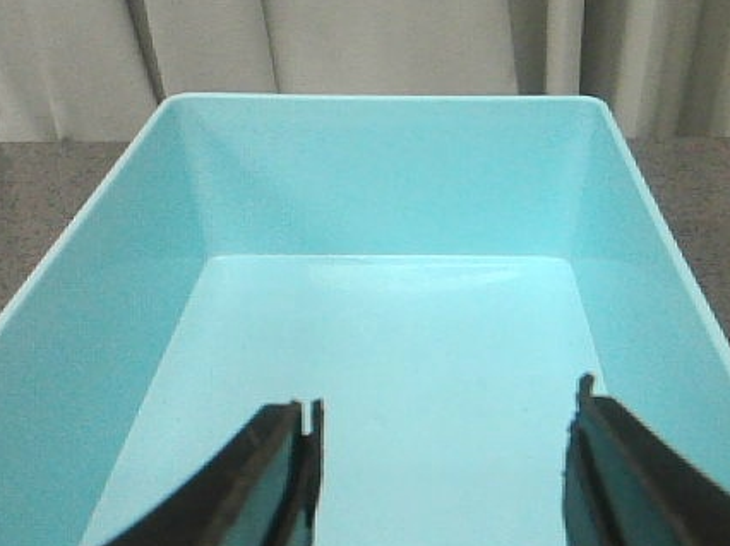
I want the one farther from the camera, the spot at column 509, row 117 or the spot at column 376, row 36.

spot at column 376, row 36

what is distance of the spot at column 484, row 521 to the camera
Give it in meters. Digits only.

0.333

How far off is the spot at column 314, row 267 from whoever took this picture? Give it in meters. Digits only.

0.497

From where this photo was taken, how far away is the spot at column 67, row 351? Give it in meters. Digits only.

0.329

Compared with the spot at column 619, row 332, is the spot at column 636, row 88 farther from the camera? (Y/N)

Y.

how far between the spot at column 636, row 88 and the spot at column 67, row 351
Give it in meters. Digits only.

0.482

